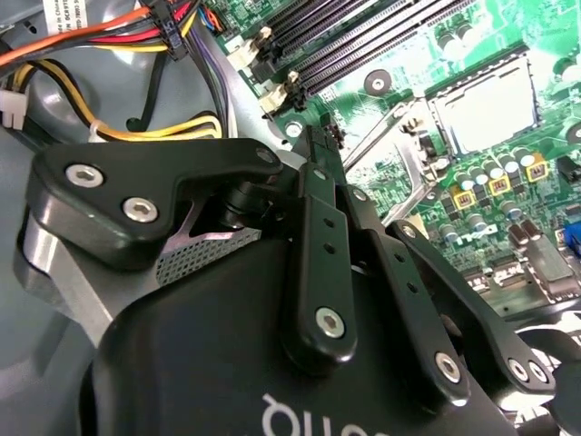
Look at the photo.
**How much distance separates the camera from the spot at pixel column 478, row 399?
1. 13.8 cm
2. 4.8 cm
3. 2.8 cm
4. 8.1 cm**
4.

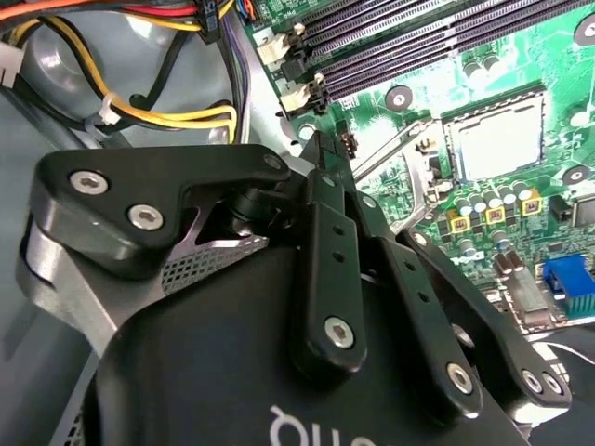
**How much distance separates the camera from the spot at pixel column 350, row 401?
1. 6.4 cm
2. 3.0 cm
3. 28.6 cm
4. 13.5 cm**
1.

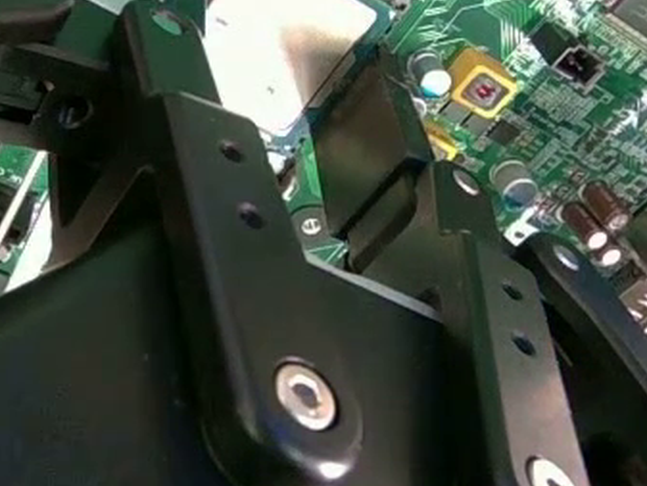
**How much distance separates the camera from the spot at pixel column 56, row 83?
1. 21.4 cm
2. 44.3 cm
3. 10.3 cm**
3.

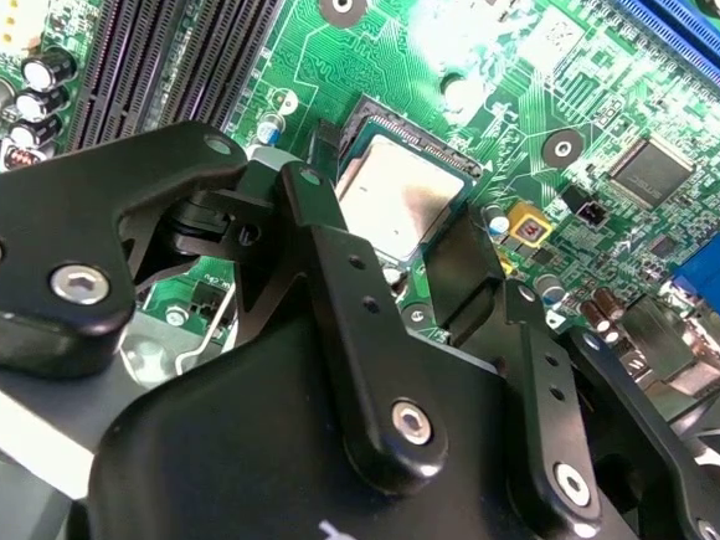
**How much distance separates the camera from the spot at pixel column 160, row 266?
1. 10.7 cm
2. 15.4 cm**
1.

